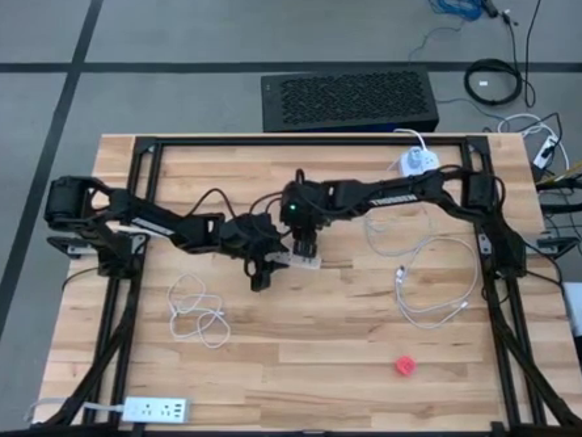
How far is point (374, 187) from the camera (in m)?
0.803
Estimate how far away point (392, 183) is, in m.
0.780
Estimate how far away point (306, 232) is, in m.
0.981
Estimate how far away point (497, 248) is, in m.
0.885
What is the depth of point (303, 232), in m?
0.992
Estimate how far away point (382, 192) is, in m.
0.785
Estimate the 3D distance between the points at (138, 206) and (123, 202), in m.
0.024
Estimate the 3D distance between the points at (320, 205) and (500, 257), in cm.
40.6
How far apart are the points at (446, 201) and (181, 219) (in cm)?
49.7
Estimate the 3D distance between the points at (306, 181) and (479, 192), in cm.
41.8
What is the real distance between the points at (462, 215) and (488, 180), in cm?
7.7
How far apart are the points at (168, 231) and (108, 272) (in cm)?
24.7
